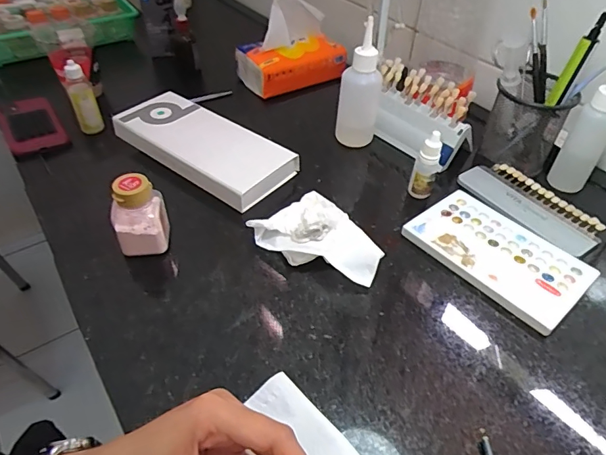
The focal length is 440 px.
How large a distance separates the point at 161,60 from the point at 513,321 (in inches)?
32.26

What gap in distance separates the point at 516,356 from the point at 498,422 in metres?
0.061

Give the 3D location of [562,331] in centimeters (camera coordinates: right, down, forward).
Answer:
(21.6, 8.6, 36.9)

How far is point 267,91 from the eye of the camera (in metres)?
0.759

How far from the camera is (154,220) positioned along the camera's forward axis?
394 millimetres

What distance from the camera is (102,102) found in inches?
32.39

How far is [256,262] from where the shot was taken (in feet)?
1.343

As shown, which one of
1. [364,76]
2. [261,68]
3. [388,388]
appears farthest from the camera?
[261,68]

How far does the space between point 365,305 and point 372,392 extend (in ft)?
0.262

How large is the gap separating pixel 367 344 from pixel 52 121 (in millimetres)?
620

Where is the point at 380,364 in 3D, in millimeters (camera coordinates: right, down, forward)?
(60, 105, 340)

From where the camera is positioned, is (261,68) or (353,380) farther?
(261,68)

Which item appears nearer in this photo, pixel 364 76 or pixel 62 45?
pixel 364 76

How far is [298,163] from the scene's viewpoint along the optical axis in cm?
50.5

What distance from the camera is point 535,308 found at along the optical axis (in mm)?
370

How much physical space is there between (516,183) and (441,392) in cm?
28.7

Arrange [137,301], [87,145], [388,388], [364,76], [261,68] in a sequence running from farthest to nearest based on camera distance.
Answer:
[261,68], [87,145], [364,76], [137,301], [388,388]

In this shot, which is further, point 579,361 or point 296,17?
point 296,17

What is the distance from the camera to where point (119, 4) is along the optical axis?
0.962 m

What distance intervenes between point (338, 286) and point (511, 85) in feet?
1.036

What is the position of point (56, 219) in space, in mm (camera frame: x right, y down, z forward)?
(-244, -8, 439)

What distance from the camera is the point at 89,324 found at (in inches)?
13.99

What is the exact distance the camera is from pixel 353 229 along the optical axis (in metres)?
0.406
